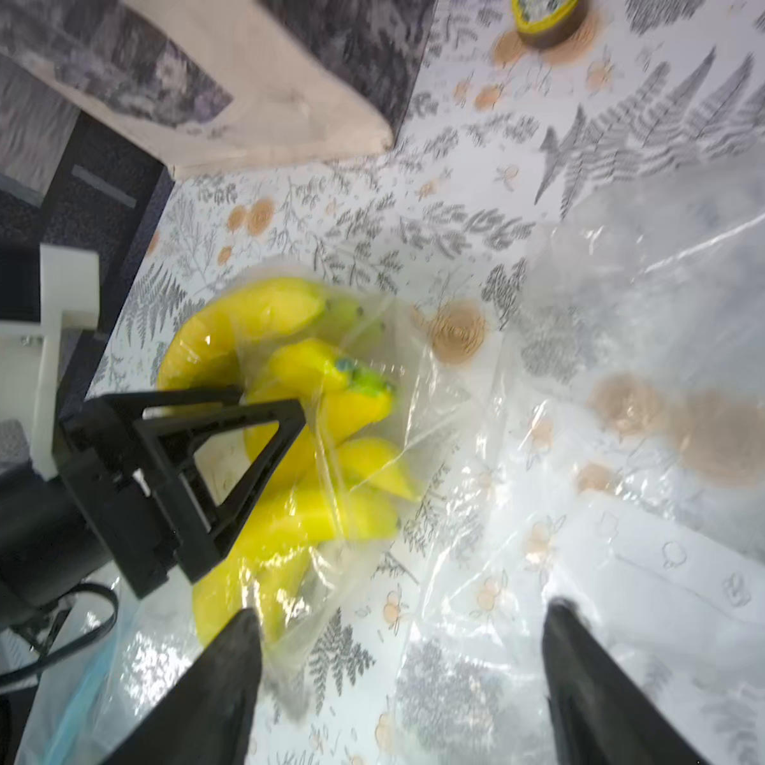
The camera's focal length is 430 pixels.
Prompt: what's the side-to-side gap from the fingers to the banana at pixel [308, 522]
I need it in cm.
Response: I'd say 4.8 centimeters to the left.

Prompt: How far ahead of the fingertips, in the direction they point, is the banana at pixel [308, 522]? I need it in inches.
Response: Something like 4.5 inches.

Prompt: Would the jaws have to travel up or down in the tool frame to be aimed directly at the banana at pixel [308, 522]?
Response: Move down.

